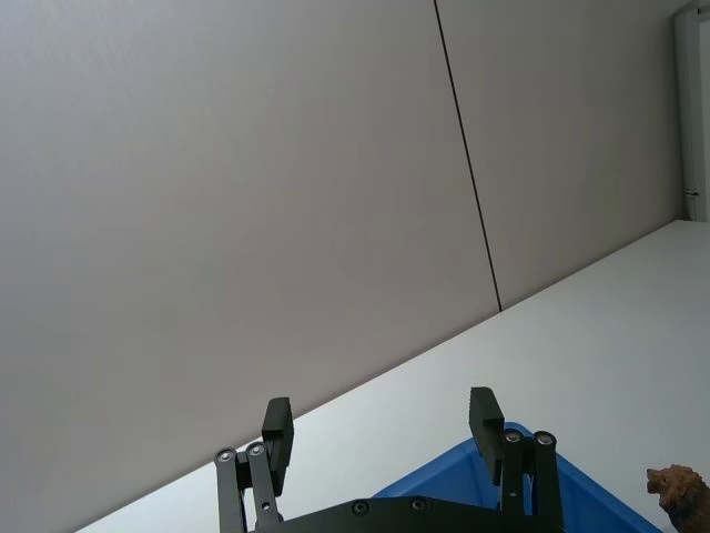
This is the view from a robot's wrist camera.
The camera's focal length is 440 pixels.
[request] Under 40 inches from the camera, the spot at pixel (176, 499)? (yes/no)
[reply] Yes.
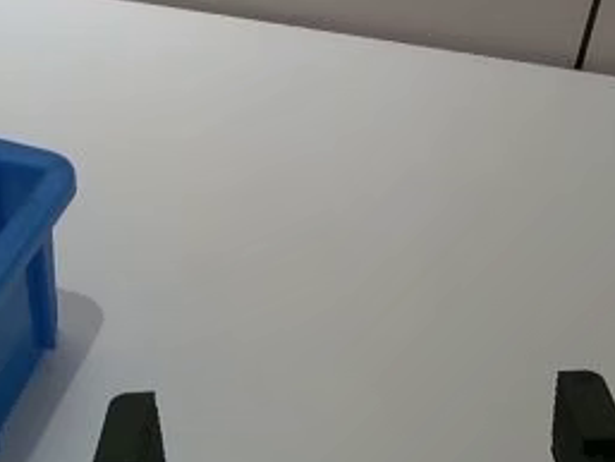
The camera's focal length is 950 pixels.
[request] Under 20 inches from the camera, the spot at pixel (343, 400)? (yes/no)
[reply] Yes.
